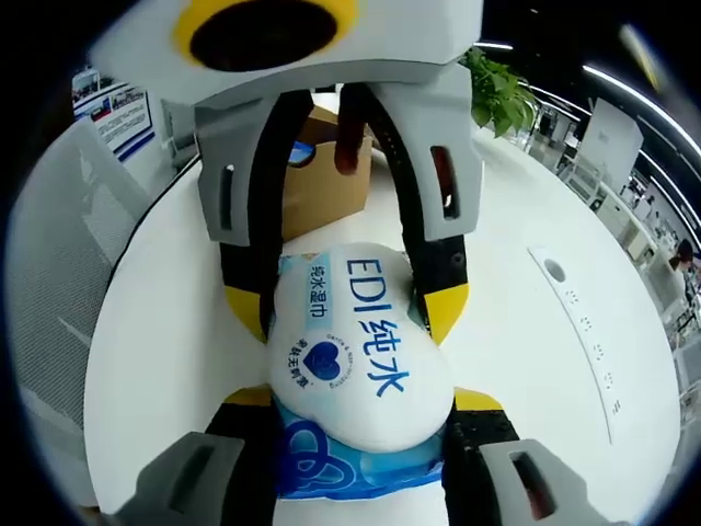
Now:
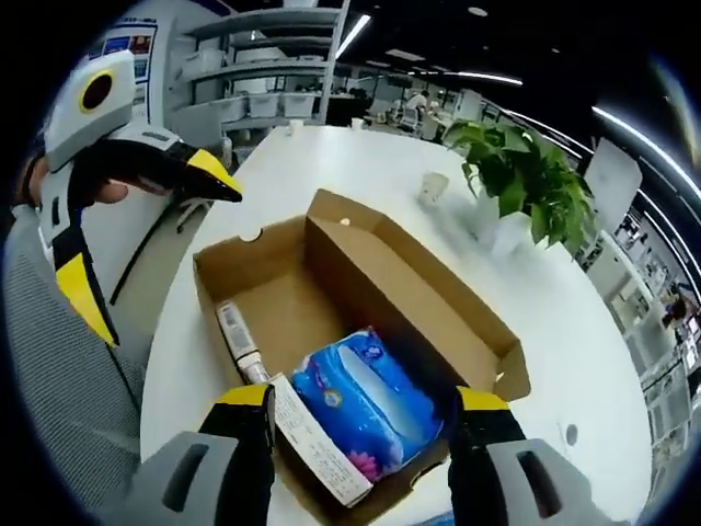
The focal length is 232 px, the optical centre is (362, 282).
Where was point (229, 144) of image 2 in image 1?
hidden
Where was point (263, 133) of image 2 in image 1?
hidden
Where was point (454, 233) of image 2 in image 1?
hidden
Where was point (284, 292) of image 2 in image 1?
hidden
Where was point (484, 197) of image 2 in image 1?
hidden
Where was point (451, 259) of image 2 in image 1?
hidden
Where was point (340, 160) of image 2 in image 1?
hidden
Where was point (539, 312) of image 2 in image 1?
[494, 178]
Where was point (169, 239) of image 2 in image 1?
hidden
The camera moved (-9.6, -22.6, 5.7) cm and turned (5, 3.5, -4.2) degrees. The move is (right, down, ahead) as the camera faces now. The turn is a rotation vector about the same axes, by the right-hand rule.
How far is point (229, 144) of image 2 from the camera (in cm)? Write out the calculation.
Same point in image 1: hidden, so can't triangulate
Depth ≈ 127.1 cm
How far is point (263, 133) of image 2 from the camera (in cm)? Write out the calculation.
Same point in image 1: hidden, so can't triangulate
Depth ≈ 216.4 cm
